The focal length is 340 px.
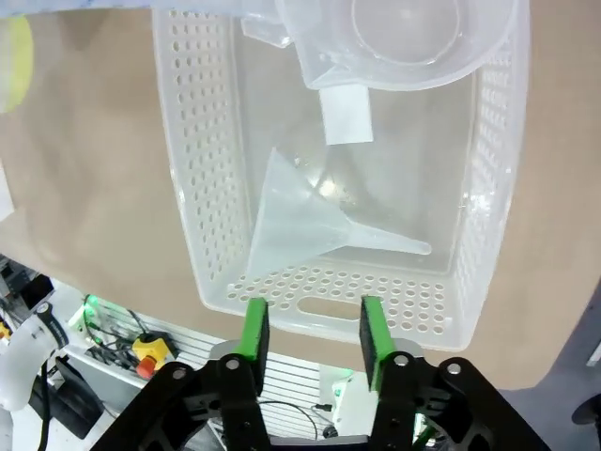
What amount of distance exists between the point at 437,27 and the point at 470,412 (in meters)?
0.23

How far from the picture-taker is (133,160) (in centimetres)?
33.0

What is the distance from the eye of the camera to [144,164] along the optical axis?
0.33 m

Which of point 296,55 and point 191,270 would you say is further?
point 191,270

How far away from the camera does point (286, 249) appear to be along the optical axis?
318mm

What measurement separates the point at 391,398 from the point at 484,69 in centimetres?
21.5

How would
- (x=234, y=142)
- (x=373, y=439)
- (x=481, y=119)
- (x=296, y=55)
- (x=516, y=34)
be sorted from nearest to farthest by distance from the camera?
(x=373, y=439)
(x=516, y=34)
(x=481, y=119)
(x=296, y=55)
(x=234, y=142)

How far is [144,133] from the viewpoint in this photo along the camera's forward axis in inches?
12.23

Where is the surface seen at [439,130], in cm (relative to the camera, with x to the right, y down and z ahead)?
(9.9, -7.3, 22.7)

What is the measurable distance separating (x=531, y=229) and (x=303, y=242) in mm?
199

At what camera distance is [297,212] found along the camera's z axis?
0.30 m

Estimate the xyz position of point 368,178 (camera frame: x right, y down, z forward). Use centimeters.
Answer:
(5.2, -4.1, 26.2)

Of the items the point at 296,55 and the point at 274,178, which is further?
the point at 274,178

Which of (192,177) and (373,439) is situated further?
(192,177)

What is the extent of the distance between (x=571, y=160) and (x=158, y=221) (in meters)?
0.40

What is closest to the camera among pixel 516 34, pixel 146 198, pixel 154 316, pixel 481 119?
pixel 516 34

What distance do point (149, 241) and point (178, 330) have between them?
0.38m

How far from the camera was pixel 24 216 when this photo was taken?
0.48 m

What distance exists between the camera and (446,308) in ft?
0.80

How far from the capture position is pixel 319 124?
0.834 feet

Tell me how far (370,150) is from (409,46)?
0.09m

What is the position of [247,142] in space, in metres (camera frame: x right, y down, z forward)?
(-0.046, -0.074, 0.280)

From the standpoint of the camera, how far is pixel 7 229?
1.755ft
